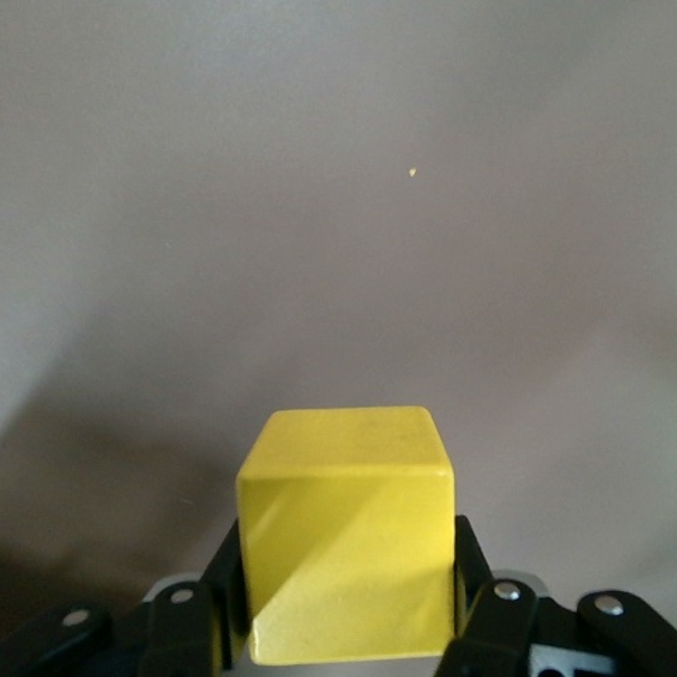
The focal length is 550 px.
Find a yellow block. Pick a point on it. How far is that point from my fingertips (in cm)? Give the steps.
Where the fingertips would meet: pixel (353, 539), depth ~ 16.4 cm
Yellow block: pixel (347, 533), depth ~ 12.9 cm
Forward = object depth - fingertip depth = 12.9 - 16.4 = -3.5 cm
Right of the fingertips ~ 0.1 cm
Down from the fingertips ~ -1.4 cm
Straight-line distance = sqrt(forward**2 + right**2 + down**2) = sqrt((-3.5)**2 + 0.1**2 + (-1.4)**2) = 3.8 cm
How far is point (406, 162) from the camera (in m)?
0.38
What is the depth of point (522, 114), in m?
0.39
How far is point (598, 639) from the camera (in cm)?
10.0
